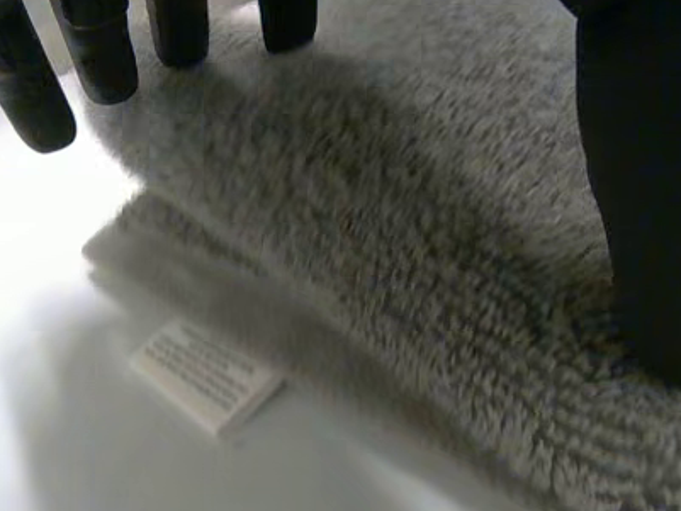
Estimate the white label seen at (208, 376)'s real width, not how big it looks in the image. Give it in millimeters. Around 44 mm, I'd say.
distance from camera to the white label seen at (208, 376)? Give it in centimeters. It's roughly 36.0 cm from the lens.
